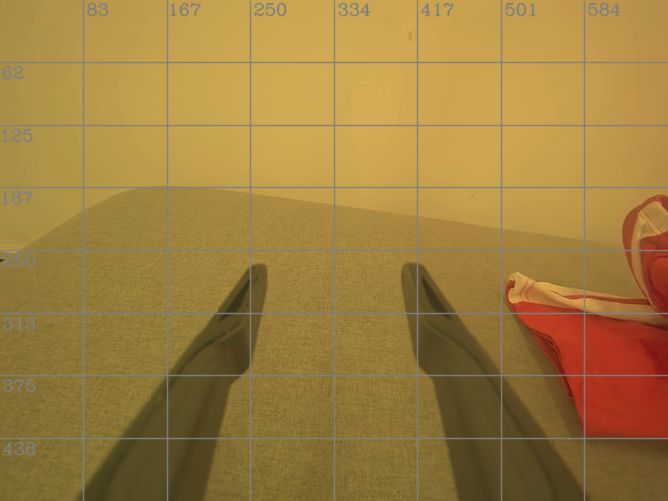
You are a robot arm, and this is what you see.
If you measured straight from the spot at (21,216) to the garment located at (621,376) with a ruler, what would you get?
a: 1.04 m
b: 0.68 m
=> a: 1.04 m
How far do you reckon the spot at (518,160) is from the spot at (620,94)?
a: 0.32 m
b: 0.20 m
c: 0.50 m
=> b: 0.20 m
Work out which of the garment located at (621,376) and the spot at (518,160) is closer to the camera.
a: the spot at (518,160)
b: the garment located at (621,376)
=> b: the garment located at (621,376)
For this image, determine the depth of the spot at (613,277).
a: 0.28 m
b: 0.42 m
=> b: 0.42 m
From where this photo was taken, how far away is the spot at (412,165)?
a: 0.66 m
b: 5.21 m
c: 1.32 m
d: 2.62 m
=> a: 0.66 m
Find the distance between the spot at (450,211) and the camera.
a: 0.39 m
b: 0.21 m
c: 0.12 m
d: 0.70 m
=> d: 0.70 m
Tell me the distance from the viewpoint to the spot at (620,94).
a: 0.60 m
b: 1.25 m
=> a: 0.60 m
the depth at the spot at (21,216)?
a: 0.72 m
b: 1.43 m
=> a: 0.72 m
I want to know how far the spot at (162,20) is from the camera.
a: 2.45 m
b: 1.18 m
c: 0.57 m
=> c: 0.57 m
